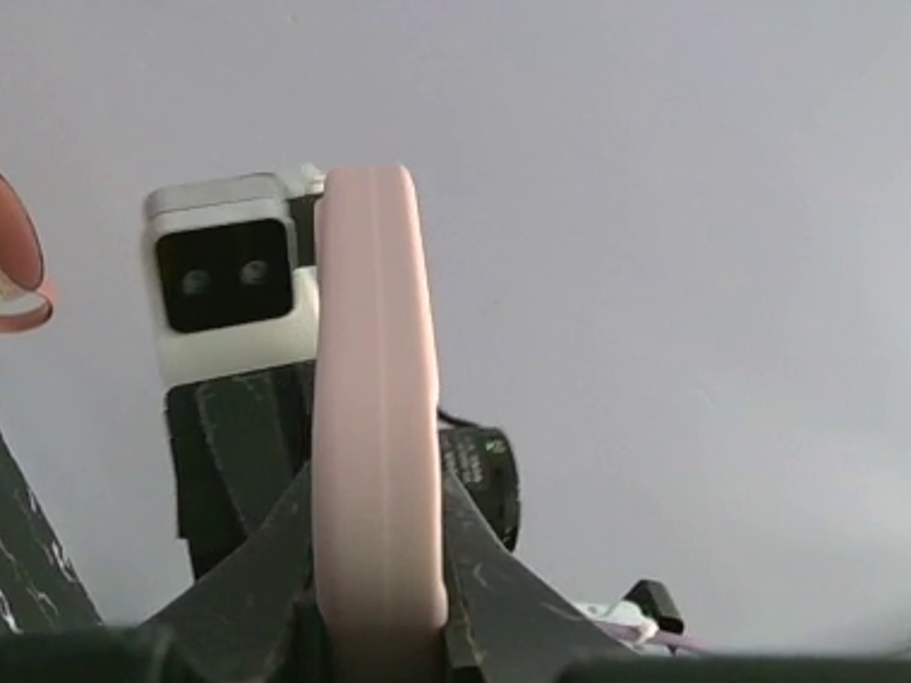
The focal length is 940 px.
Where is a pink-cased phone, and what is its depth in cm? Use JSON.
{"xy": [377, 475], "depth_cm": 8.6}
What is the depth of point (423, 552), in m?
0.085
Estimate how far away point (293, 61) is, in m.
0.753
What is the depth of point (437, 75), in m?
0.760
